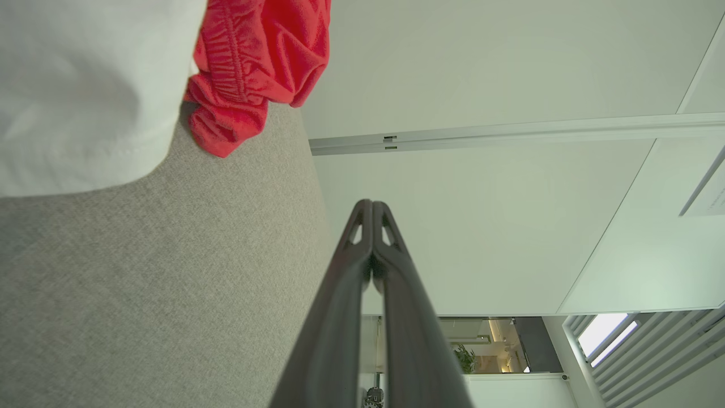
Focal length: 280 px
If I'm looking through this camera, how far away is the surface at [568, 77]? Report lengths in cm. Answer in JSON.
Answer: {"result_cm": 58.5}
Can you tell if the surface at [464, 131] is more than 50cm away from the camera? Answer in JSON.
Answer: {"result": true}
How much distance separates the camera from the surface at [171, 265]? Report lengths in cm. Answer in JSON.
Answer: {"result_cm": 15.2}
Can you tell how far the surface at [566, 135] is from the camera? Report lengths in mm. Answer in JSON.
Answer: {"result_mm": 668}
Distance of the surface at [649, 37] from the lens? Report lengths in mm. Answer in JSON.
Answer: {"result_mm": 514}
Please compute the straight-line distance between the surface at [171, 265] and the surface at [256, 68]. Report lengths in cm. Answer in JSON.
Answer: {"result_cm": 11.9}
